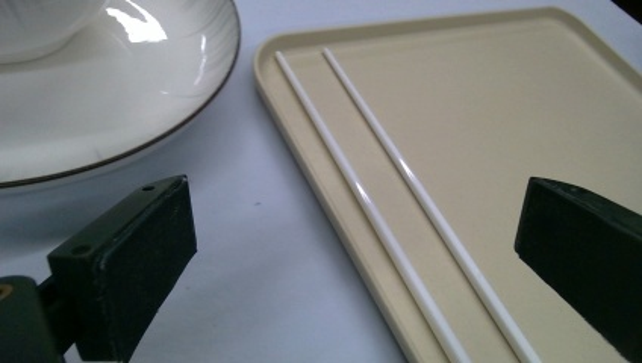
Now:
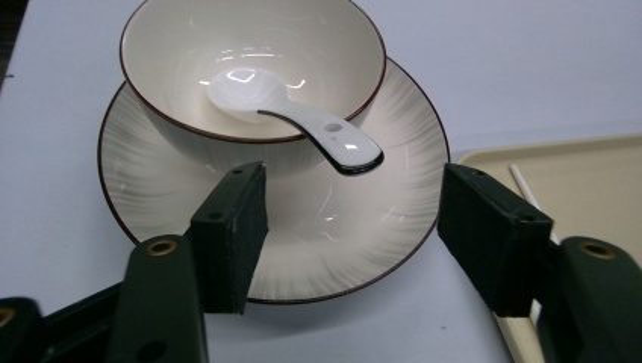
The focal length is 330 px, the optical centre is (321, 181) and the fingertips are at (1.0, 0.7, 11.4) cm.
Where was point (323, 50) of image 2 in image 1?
out of view
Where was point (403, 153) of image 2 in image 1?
[197, 41]
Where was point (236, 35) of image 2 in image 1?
out of view
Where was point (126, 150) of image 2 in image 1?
out of view
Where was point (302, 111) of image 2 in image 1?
out of view
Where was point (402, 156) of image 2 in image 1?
[196, 44]
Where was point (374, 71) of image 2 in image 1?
out of view
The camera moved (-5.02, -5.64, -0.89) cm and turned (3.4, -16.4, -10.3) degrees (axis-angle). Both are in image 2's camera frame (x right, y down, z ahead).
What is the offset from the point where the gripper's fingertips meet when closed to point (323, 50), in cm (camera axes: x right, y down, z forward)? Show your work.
Same point in image 1: out of view, so can't triangulate
Depth ≈ 17.8 cm
Right of the camera = (x - centre x) · depth / focal length = (323 - 321) · 17.8 / 330 = 0.1 cm
Down from the camera = (y - centre y) · depth / focal length = (50 - 181) · 17.8 / 330 = -7.1 cm
From the fingertips = (right, down, depth) - fingertips = (0.1, -7.1, 17.8) - (1.0, 0.7, 11.4) = (-0.9, -7.8, 6.4) cm
Between the fingers? no
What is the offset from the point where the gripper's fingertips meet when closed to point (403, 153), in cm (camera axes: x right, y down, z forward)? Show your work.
Same point in image 1: (197, 41)
Lens distortion: small
Corrected for the turn = (197, 41) rotated by (-3.4, 16.4, 10.3) degrees = (321, 60)
Disparity in y = 60 - 153 = -93 px
Pixels from centre = 60 - 181 = -121 px
Depth = (focal length · move down - pixels from centre · move ahead) / disparity = (330 · (-5.64) - (-121) · (-0.89)) / (-93) = (-1861.2 - 107.69) / (-93) = -1968.89 / (-93) = 21.2 cm
Right of the camera = (x - centre x) · depth / focal length = (403 - 321) · 21.2 / 330 = 5.3 cm
Down from the camera = (y - centre y) · depth / focal length = (153 - 181) · 21.2 / 330 = -1.8 cm
From the fingertips = (right, down, depth) - fingertips = (5.3, -1.8, 21.2) - (1.0, 0.7, 11.4) = (4.3, -2.5, 9.8) cm
Between the fingers? no
